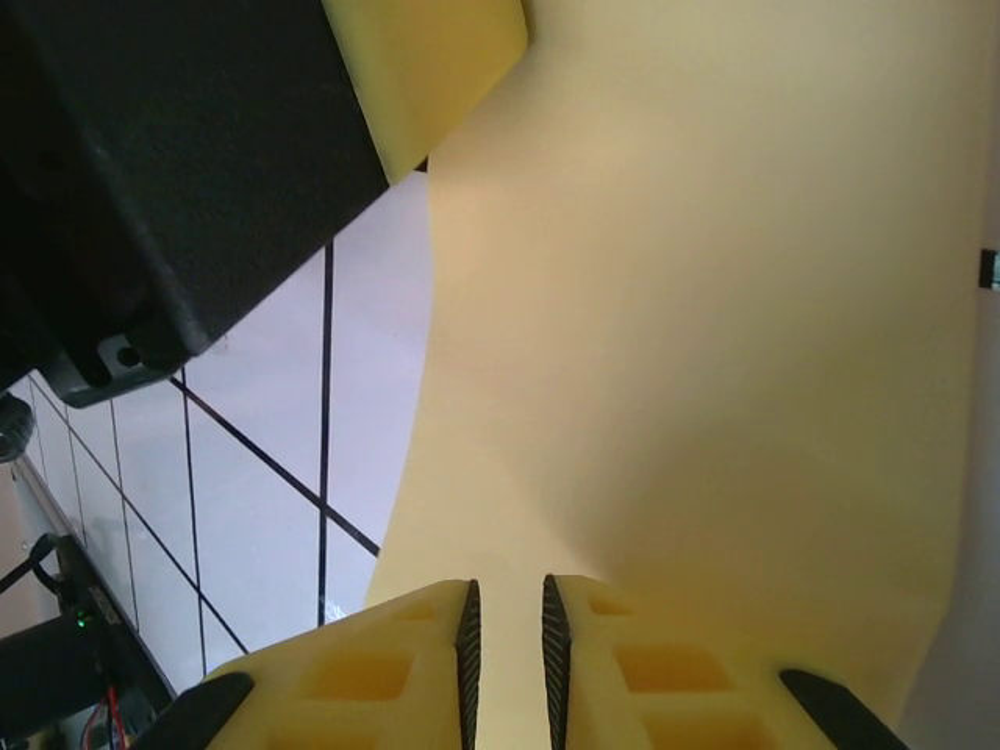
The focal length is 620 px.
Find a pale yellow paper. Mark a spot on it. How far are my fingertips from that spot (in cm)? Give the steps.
Where the fingertips would meet: pixel (513, 609), depth ≈ 9.3 cm
Pale yellow paper: pixel (707, 219), depth ≈ 8.8 cm
Forward = object depth - fingertip depth = 8.8 - 9.3 = -0.5 cm
Right of the fingertips ≈ 2.7 cm
Down from the fingertips ≈ -5.7 cm
Distance = √(forward² + right² + down²) = √((-0.5)² + 2.7² + (-5.7)²) = 6.3 cm
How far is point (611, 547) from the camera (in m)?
0.111
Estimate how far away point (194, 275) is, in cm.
7.6
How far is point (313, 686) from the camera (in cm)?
6.5
